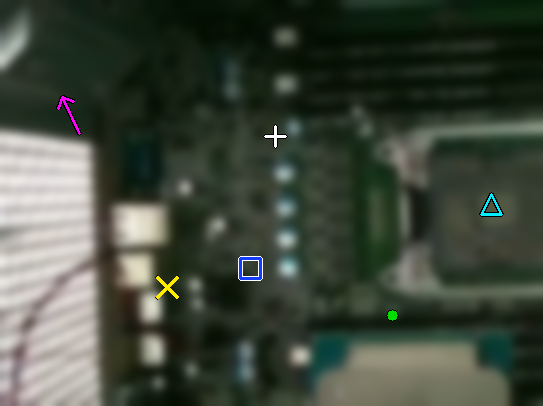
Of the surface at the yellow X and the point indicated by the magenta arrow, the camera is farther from the surface at the yellow X.
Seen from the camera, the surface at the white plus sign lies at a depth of 31.5cm.
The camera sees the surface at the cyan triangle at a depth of 29.6cm.
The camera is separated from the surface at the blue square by 31.8cm.
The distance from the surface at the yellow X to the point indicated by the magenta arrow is 10.9cm.
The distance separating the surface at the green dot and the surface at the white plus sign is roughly 9.5cm.
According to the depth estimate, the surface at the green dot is 30.4cm from the camera.
